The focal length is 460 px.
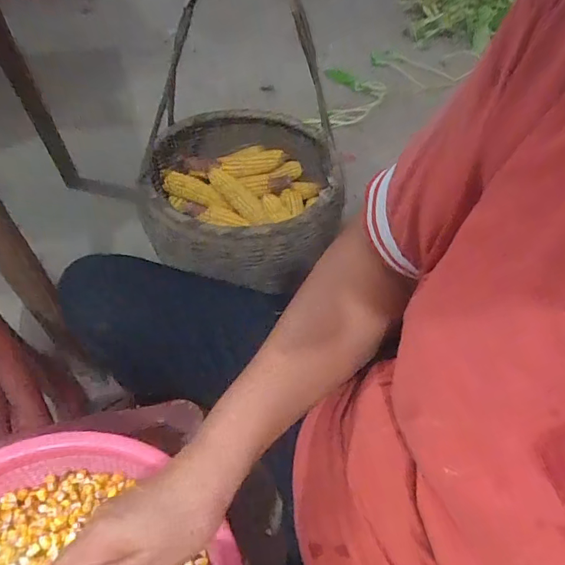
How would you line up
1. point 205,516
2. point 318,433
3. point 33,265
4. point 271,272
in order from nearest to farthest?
point 205,516
point 318,433
point 33,265
point 271,272

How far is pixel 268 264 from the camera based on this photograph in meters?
0.807

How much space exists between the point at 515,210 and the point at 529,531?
135 mm

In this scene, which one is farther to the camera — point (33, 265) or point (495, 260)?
point (33, 265)

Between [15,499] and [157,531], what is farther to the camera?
[15,499]

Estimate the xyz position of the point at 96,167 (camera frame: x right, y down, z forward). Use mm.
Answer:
(-587, -363, 1437)

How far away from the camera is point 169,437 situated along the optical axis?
19.37 inches

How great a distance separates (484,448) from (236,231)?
606 mm

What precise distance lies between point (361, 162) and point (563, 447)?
1.381 meters

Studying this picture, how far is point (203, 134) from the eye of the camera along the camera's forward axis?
3.229 feet

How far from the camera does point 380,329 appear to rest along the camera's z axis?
1.167 feet

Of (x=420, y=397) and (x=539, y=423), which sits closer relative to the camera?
(x=539, y=423)

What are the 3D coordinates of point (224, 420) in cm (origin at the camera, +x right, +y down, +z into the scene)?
(-3.9, 9.3, 30.7)

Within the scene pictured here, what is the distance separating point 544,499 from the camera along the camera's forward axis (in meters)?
0.185

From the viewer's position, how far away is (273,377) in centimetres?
32.1

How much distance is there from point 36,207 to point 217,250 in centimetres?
57.8

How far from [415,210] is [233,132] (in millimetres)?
816

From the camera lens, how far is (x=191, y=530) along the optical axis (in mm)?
278

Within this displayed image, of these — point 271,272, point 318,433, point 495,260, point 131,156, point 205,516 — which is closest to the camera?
point 495,260

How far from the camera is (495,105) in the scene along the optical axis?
0.226 metres

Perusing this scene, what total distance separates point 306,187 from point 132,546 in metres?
0.856

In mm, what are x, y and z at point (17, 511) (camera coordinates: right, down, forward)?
(-226, 196, 387)

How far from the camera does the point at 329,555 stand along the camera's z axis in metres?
0.336
